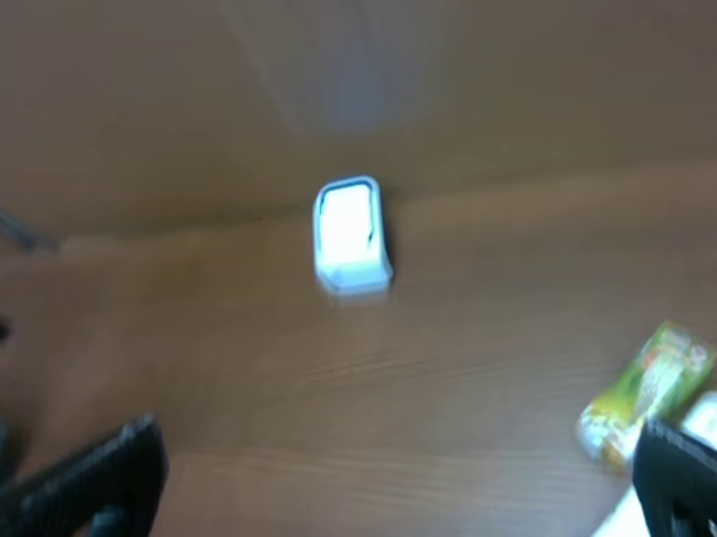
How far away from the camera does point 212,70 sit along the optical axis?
605 mm

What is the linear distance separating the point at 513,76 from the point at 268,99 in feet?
1.00

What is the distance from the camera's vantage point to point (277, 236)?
0.78m

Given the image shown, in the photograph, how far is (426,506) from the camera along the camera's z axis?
18.73 inches

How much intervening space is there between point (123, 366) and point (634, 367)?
2.229ft

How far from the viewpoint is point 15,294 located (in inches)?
37.61

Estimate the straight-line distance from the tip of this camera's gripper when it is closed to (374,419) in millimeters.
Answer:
473

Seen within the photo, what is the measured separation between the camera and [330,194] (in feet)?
2.13

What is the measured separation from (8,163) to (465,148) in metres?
0.74

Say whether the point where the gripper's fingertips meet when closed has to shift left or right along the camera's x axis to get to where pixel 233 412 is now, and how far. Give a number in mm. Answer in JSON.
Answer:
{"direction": "left", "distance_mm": 163}

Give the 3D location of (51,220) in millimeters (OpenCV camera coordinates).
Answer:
(-579, -92, 961)

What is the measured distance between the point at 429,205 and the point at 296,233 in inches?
8.37

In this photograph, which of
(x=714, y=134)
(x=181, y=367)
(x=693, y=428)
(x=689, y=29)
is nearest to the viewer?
(x=693, y=428)

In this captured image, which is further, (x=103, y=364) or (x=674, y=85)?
(x=103, y=364)

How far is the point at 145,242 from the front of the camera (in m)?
0.90

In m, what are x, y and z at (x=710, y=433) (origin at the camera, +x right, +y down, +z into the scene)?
(0.295, 0.139, 0.382)

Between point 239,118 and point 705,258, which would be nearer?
point 705,258

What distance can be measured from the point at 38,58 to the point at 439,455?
68.8 cm

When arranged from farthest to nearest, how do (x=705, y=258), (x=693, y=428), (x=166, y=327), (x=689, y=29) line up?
(x=166, y=327)
(x=705, y=258)
(x=689, y=29)
(x=693, y=428)

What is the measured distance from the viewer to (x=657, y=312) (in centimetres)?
49.2

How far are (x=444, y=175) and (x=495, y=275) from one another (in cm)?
17.2

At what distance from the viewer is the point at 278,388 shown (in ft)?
2.03

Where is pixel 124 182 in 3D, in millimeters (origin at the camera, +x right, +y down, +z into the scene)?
(-380, -141, 822)

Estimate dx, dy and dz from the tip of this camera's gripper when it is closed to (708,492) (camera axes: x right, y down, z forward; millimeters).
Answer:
(45, -1, -26)

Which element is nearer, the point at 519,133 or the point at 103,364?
the point at 519,133

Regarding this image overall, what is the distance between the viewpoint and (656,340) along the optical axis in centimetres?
43.9

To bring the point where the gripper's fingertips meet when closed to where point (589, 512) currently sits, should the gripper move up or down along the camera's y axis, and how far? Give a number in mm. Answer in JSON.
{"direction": "down", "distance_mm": 186}
